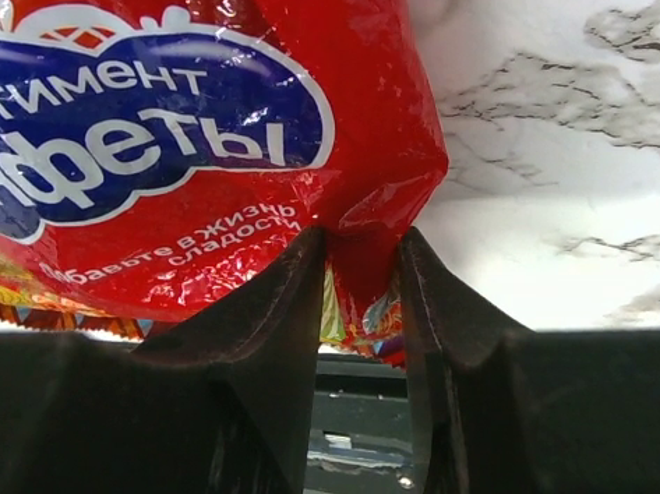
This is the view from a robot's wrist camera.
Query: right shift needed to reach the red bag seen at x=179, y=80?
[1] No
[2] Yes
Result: 1
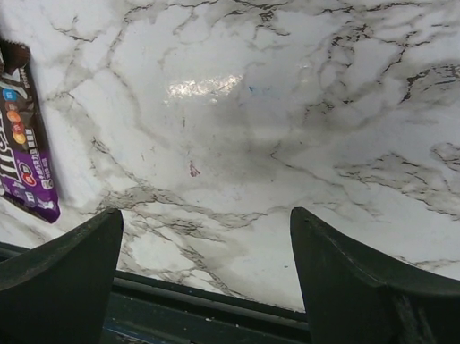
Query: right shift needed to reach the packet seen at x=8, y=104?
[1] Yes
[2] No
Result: 2
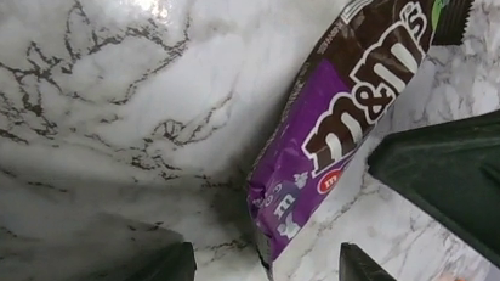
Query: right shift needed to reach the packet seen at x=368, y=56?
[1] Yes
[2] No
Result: 1
